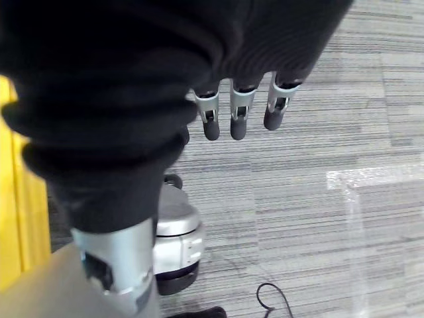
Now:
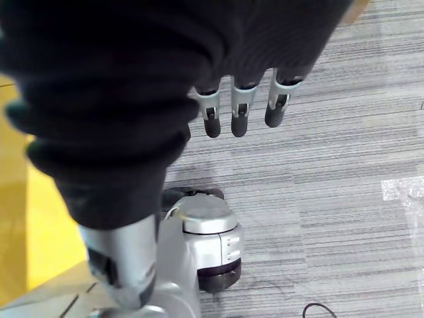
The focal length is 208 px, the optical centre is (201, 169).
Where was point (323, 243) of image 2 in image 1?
[274, 228]
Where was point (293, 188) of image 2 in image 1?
[250, 176]
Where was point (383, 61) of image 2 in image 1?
[339, 58]
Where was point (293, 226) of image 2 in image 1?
[249, 213]
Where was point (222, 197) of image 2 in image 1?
[180, 186]
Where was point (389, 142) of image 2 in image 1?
[336, 136]
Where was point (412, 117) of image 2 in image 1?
[358, 115]
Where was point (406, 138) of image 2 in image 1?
[351, 134]
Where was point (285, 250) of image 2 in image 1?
[240, 235]
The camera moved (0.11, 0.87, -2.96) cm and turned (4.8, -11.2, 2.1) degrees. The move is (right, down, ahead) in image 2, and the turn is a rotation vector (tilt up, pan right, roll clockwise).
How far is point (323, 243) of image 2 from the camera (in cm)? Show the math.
In image 1: (274, 228)
Lens distortion: small
With the camera's turn undone = (274, 228) rotated by (-4.8, 11.2, -2.1) degrees = (330, 250)
Parallax in x = 330 - 323 = 7 px, too small to triangulate
Depth by eye ≈ 58.2 cm
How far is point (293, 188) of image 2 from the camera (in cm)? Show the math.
In image 1: (250, 176)
Lens distortion: small
With the camera's turn undone = (250, 176) rotated by (-4.8, 11.2, -2.1) degrees = (297, 192)
Parallax in x = 297 - 293 = 4 px, too small to triangulate
Depth by eye ≈ 60.3 cm
